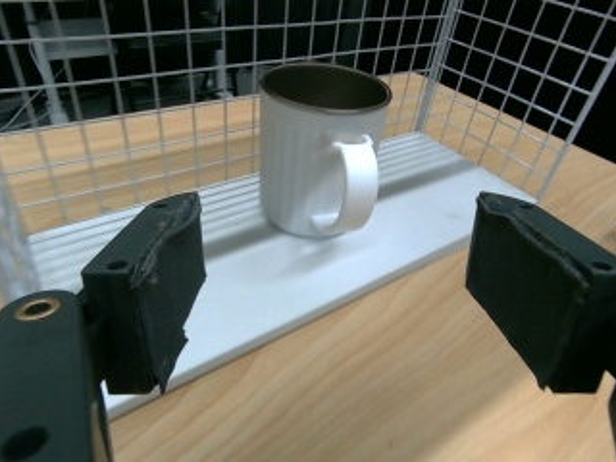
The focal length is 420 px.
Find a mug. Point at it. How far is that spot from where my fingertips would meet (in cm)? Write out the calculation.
Where the fingertips would meet: pixel (345, 238), depth ≈ 11.2 cm
Mug: pixel (320, 147), depth ≈ 25.7 cm
Forward = object depth - fingertip depth = 25.7 - 11.2 = 14.5 cm
Right of the fingertips ≈ -0.2 cm
Down from the fingertips ≈ -5.4 cm
Distance = sqrt(forward^2 + right^2 + down^2) = sqrt(14.5^2 + (-0.2)^2 + (-5.4)^2) = 15.5 cm
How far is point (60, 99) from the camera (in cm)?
181.8
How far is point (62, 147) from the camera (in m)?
0.396
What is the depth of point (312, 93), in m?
0.310
